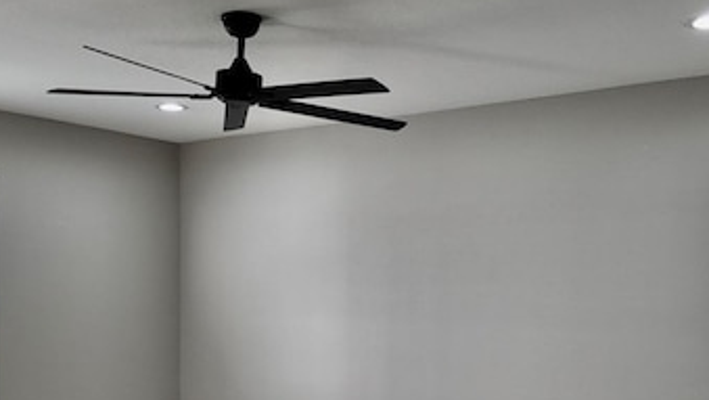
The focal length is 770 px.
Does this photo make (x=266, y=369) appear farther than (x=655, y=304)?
Yes

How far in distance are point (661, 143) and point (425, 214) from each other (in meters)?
1.39

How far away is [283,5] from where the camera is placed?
2839mm

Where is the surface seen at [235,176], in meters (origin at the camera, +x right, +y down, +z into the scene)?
(-0.83, -0.15, 5.45)

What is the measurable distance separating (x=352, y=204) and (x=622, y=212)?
1.69 meters

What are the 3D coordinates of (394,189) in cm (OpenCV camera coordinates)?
(25, -6, 473)

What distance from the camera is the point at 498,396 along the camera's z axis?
4.23m

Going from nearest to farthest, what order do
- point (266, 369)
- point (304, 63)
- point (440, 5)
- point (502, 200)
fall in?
point (440, 5) → point (304, 63) → point (502, 200) → point (266, 369)

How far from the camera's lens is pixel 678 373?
3.71 metres

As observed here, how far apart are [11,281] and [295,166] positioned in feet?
6.17

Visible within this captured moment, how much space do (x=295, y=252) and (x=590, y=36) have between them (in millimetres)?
2582

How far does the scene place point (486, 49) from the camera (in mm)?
3370

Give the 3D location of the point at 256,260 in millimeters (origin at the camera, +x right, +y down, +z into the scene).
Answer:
(-673, 422, 5306)

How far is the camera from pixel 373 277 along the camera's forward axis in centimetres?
478

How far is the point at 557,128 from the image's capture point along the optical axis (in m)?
4.17

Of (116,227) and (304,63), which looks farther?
(116,227)

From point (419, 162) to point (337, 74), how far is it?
1043 millimetres

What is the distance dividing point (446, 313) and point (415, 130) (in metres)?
1.10

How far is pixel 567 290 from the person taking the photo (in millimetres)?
4063

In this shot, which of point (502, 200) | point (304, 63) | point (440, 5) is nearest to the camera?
point (440, 5)

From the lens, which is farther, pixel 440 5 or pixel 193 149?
pixel 193 149

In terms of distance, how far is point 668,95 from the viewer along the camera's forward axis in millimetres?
3860

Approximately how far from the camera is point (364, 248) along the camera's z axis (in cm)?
483
